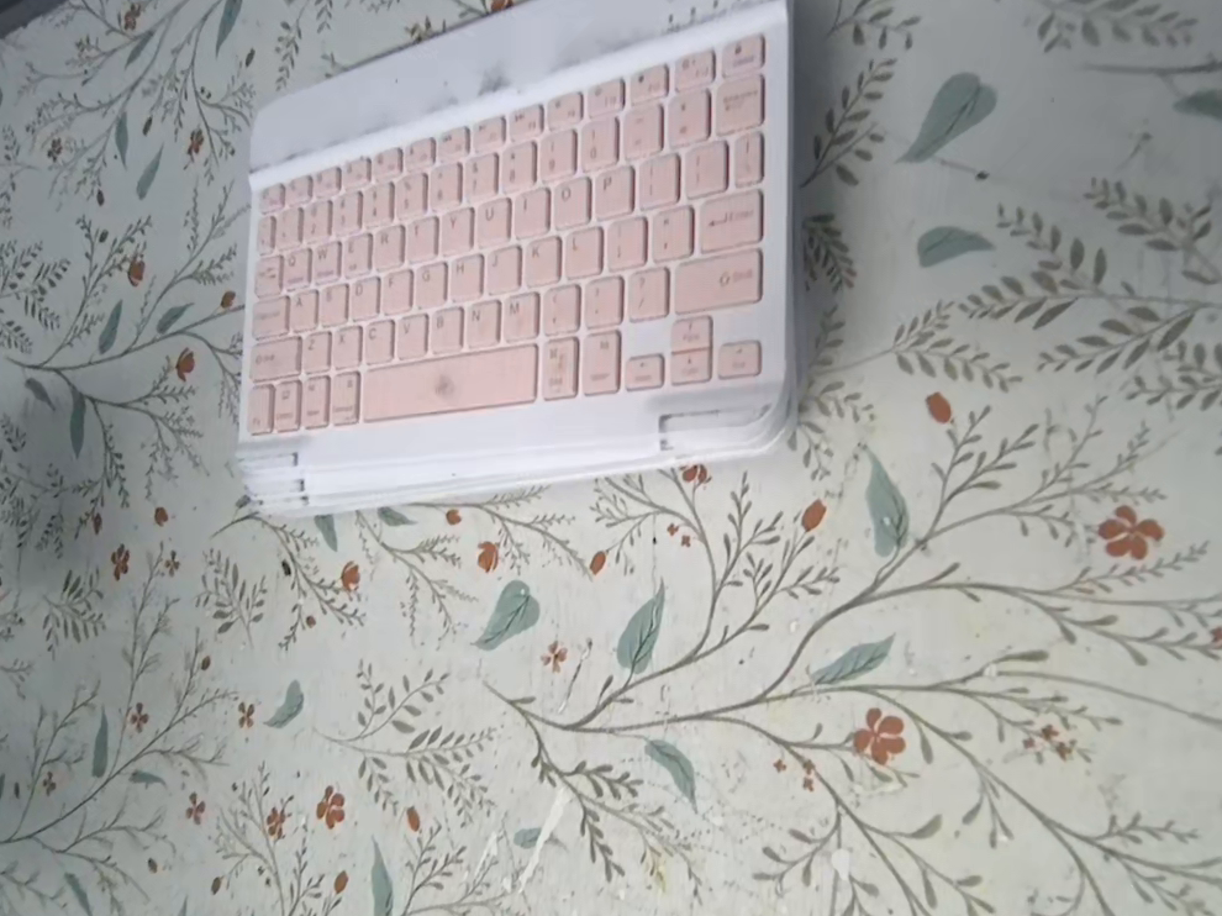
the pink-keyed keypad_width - 4 in.
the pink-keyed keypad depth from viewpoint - 12 in.
